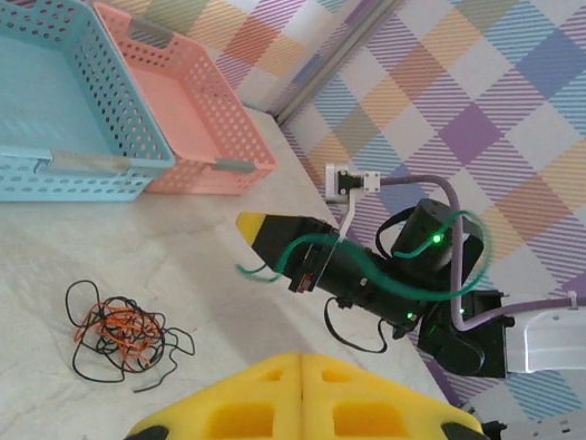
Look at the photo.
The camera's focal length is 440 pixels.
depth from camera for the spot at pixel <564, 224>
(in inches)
28.2 in

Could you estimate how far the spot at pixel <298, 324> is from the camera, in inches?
23.7 in

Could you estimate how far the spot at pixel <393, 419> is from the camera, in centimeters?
7.0 cm

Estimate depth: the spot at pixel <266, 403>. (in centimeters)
7.2 cm

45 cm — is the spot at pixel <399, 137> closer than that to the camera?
no

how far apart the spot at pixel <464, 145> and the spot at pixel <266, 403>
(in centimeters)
83.5 cm

